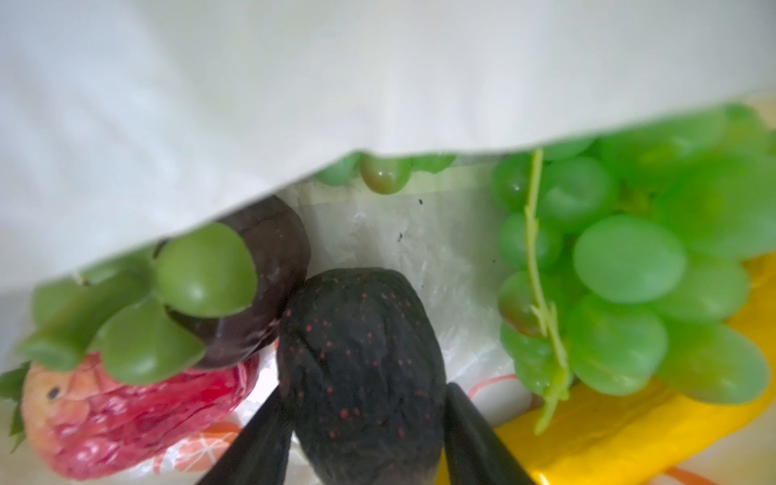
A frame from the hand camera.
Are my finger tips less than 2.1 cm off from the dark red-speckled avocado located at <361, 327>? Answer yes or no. No
